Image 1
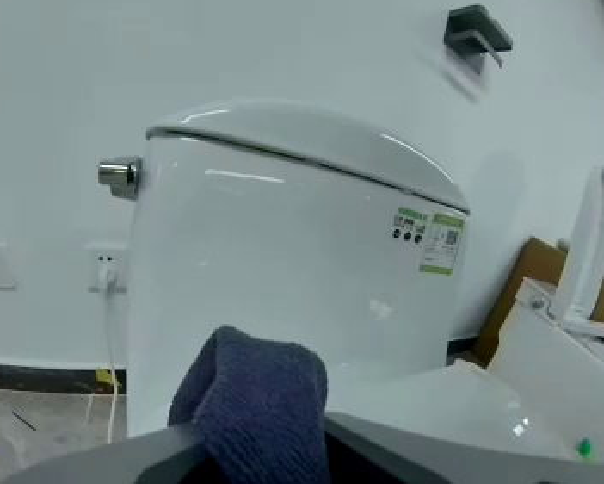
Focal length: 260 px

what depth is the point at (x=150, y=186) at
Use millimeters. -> around 163 mm
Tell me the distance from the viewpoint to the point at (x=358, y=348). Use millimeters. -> around 270 mm
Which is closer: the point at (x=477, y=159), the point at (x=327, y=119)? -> the point at (x=327, y=119)
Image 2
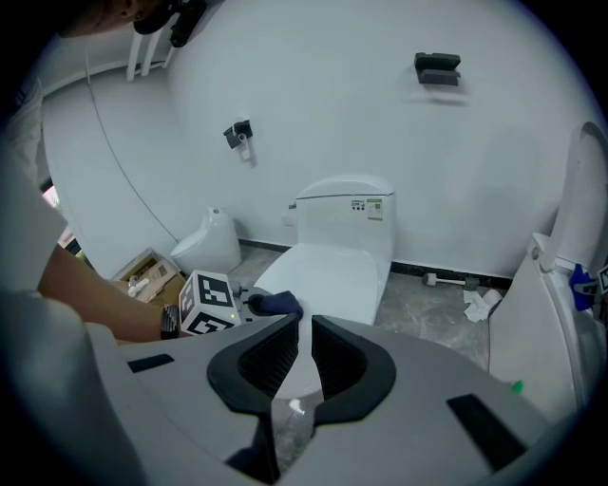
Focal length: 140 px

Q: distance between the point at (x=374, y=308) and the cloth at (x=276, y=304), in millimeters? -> around 213 mm
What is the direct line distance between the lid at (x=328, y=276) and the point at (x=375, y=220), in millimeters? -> around 246 mm
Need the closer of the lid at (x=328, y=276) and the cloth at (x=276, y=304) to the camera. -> the cloth
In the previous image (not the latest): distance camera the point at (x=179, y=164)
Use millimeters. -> around 167 mm
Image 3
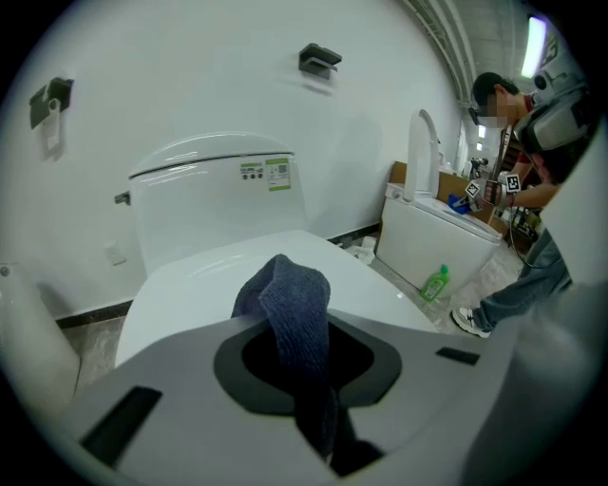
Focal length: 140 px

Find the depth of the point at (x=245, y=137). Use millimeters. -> around 250 mm
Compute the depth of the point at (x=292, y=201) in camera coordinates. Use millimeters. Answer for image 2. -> around 970 mm
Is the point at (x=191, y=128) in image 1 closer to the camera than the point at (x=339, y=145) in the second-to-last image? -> yes
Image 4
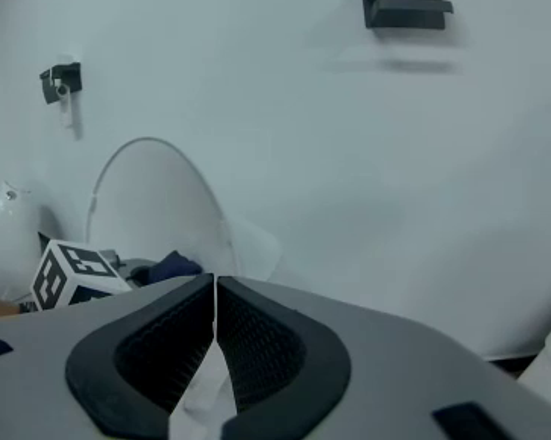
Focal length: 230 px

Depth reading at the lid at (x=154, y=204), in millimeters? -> around 332 mm
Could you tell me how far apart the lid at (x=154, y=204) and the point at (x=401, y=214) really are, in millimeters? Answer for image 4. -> around 526 mm
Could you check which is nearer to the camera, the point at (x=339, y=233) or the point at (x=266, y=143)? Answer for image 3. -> the point at (x=266, y=143)
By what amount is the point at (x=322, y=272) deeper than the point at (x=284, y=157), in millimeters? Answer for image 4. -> around 128 mm
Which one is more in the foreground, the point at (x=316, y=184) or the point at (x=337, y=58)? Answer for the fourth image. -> the point at (x=337, y=58)
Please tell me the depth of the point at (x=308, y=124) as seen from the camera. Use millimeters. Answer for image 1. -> around 211 mm
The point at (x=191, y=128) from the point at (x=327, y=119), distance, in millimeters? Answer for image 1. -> around 112 mm
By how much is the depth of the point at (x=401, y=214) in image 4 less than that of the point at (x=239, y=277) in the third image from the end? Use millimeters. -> 682 mm
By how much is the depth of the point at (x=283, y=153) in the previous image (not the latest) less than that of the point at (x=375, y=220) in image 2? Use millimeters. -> 152 mm
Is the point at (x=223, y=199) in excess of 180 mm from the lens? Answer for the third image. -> yes
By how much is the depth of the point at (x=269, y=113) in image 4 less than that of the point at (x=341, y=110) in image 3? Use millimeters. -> 90 mm
